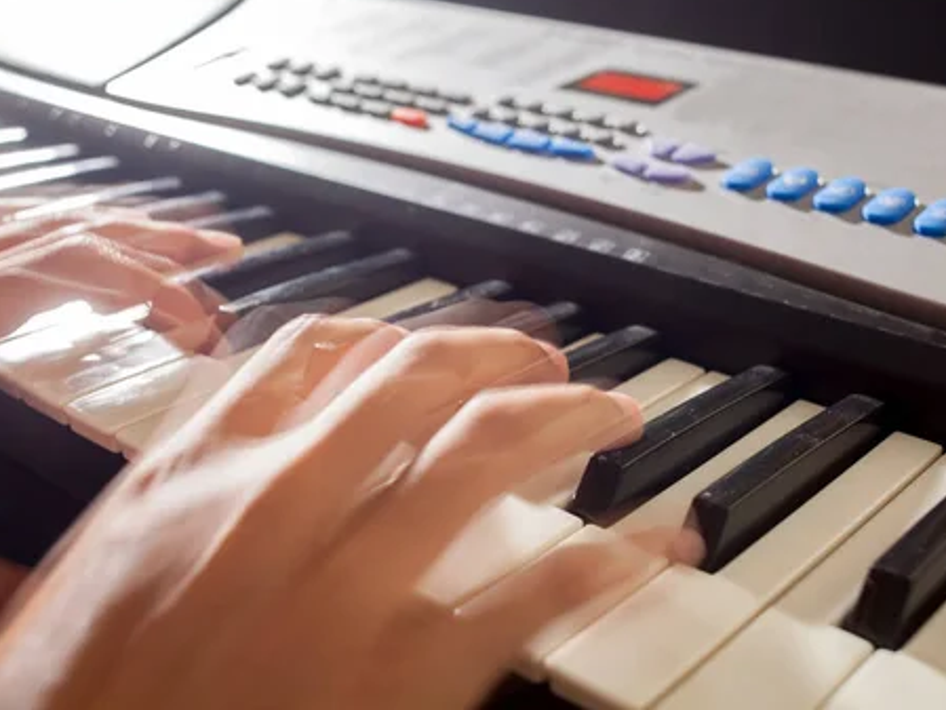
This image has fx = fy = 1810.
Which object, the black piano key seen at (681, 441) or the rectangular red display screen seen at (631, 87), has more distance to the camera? rectangular red display screen
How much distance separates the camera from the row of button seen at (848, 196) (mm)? 628
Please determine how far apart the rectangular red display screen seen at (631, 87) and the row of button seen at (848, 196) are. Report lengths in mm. 150
